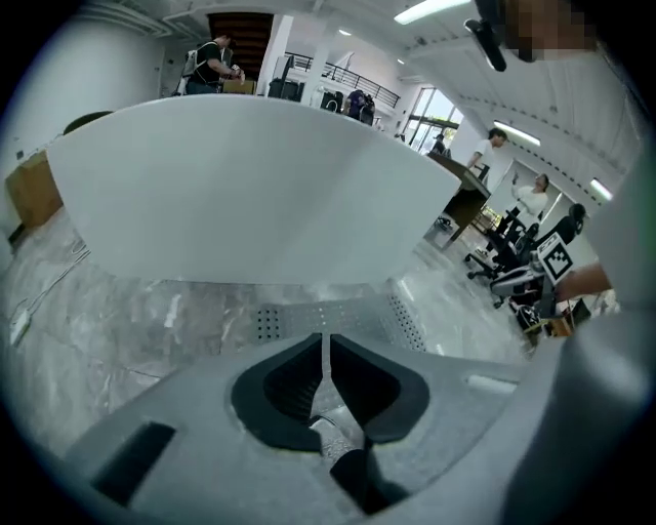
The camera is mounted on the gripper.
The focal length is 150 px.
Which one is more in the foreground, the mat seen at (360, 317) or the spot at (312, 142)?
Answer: The spot at (312, 142) is the nearer one.
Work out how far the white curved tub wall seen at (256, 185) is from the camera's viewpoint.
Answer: Approximately 31 centimetres.
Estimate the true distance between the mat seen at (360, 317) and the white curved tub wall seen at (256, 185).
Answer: Best guess: 57 centimetres.
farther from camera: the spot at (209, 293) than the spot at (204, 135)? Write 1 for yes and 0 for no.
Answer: 1
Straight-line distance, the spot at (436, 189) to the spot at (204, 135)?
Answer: Approximately 62 centimetres.
